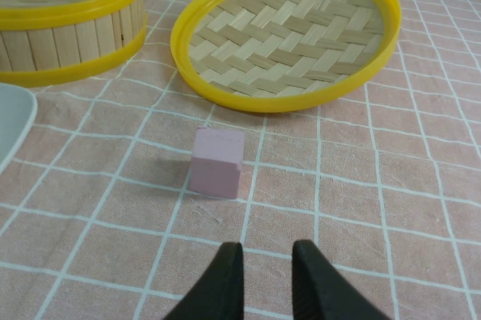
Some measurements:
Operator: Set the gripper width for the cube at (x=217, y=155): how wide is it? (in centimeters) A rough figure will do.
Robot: 3 centimeters.
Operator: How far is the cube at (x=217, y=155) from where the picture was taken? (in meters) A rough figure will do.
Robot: 0.27 meters.
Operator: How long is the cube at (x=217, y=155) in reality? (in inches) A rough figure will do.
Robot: 2 inches.
